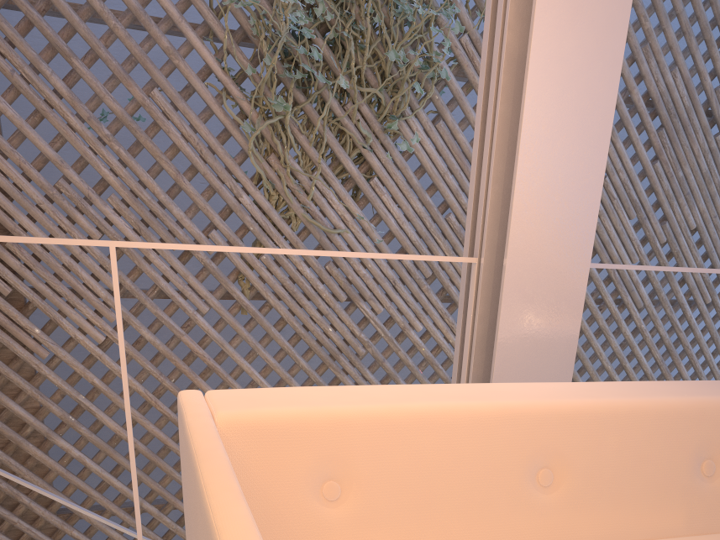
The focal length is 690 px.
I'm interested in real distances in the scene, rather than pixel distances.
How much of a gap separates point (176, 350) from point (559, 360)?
10.1 feet

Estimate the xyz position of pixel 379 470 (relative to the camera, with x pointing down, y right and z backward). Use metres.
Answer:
(0.19, 0.02, -0.67)

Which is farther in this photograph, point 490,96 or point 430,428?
point 490,96

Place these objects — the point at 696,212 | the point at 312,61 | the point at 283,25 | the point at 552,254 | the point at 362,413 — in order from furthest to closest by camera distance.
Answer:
the point at 696,212, the point at 312,61, the point at 283,25, the point at 552,254, the point at 362,413

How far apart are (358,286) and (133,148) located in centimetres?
86

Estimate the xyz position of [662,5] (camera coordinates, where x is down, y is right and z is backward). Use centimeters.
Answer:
(-94, 116, -317)

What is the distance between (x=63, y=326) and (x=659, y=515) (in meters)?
2.06

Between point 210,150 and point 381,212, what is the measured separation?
62cm

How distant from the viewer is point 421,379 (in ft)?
9.40

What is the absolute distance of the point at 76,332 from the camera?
236cm

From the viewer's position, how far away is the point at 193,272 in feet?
12.9

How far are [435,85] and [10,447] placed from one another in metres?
1.97

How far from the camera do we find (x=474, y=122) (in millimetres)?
2889

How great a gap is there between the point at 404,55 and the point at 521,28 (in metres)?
1.42

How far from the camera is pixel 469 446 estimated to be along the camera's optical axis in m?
0.71

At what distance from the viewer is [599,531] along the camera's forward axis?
2.38ft

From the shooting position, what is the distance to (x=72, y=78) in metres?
2.42

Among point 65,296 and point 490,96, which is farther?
point 65,296

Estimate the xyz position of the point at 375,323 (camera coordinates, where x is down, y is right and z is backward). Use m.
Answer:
(0.20, 0.06, -2.78)

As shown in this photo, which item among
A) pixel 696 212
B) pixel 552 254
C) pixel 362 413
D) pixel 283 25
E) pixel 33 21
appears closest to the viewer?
pixel 362 413

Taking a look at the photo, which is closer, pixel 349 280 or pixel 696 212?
pixel 349 280

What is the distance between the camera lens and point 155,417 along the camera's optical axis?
12.8 ft

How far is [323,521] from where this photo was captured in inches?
25.4
